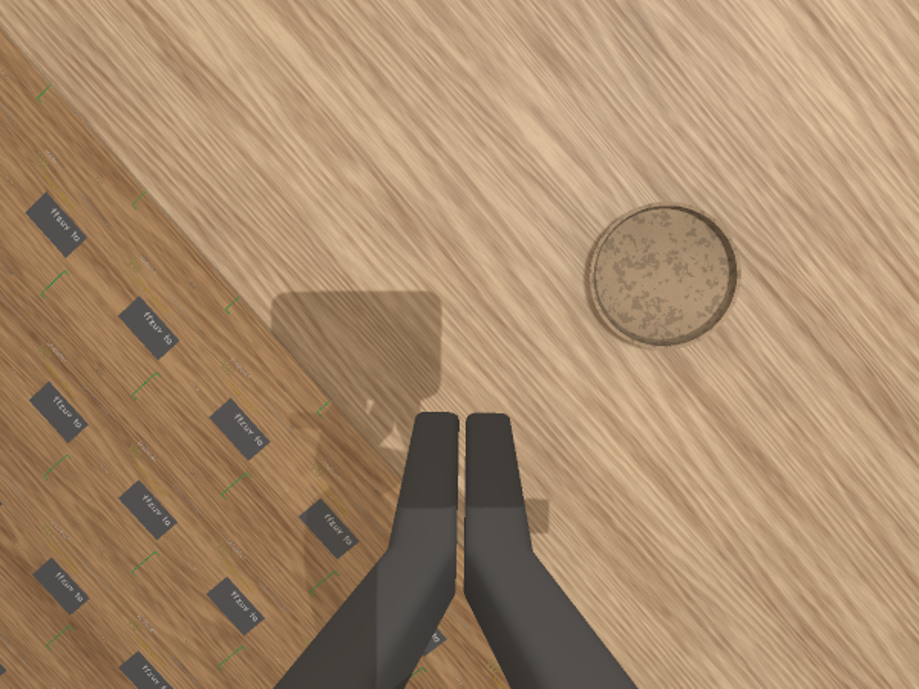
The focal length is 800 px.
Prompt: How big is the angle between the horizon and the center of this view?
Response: about 78°

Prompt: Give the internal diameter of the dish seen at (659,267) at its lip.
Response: about 2.4in

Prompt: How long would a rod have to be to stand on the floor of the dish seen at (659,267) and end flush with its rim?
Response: about 0.4in

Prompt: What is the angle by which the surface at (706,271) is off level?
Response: about 0°

